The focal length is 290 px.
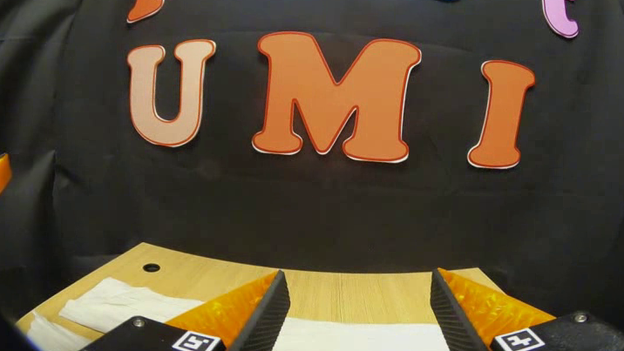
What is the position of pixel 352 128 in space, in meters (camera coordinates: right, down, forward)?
(0.082, -0.109, 0.562)

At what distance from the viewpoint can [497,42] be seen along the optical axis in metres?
0.47

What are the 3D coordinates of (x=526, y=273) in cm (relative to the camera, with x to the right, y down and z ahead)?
(65.3, 37.5, 64.0)

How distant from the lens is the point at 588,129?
0.48 m

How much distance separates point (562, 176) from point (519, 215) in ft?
0.59

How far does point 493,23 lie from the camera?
17.95 inches

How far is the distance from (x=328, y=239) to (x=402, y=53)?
508 millimetres

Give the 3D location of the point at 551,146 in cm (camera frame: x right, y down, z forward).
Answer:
(60.6, -7.1, 51.9)

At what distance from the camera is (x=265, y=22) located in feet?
1.67

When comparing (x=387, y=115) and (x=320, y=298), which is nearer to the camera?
(x=387, y=115)

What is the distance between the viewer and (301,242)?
673 millimetres

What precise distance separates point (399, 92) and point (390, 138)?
0.11 meters

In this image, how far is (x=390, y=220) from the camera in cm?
62.7

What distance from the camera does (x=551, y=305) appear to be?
621mm

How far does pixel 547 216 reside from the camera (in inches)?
22.65

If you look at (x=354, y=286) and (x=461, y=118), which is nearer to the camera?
(x=461, y=118)

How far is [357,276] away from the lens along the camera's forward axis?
766 millimetres

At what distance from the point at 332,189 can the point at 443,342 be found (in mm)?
463

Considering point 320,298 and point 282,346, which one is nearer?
point 282,346

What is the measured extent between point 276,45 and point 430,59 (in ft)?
1.07

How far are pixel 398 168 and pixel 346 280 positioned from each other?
0.41m
